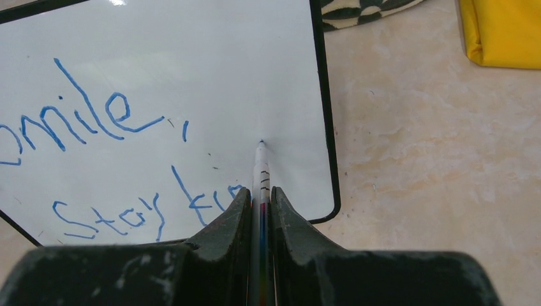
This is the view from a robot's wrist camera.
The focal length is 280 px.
Give me the range from the camera to the point at x=399, y=116. Measure in m. No need to be exact.
0.30 m
Depth-wise, the point at x=68, y=214 or the point at x=80, y=145: which comes first?
the point at x=80, y=145
Seen from the camera, which is farther off, the point at x=508, y=232 or the point at x=321, y=51?
the point at x=508, y=232
How far back from the lens is the point at x=453, y=199 (m)? No need to be exact.
0.27 m
What's the depth to the point at x=344, y=178 (m)? No need to be exact.
0.29 m
What's the length of the vector from the point at x=453, y=199 to the point at x=321, y=51 (m)? No need to be exact.
0.21 m
